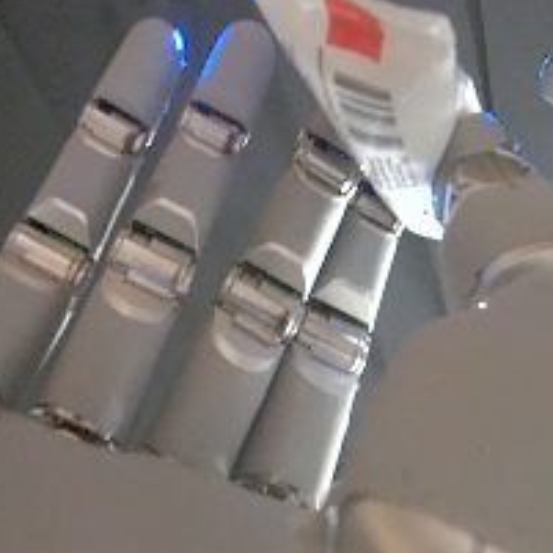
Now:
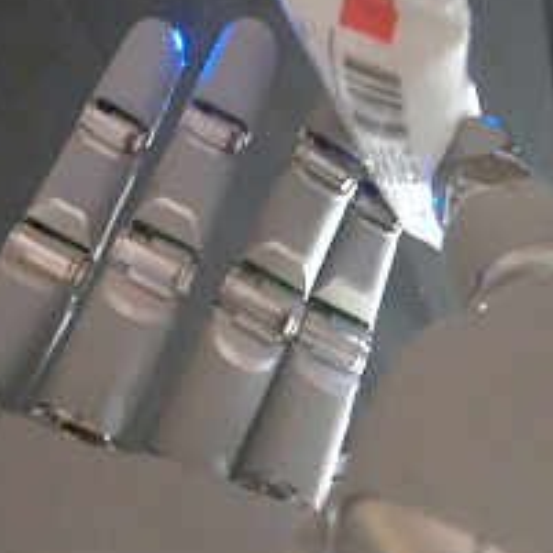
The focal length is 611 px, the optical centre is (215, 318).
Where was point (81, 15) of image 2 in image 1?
[26, 61]
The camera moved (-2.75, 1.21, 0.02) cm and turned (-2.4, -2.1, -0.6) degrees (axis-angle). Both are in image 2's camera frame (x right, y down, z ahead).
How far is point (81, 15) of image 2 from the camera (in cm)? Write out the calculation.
Same point in image 1: (26, 61)
Lens distortion: small, but non-square pixels can throw off triangulation
Depth by eye ≈ 54.7 cm
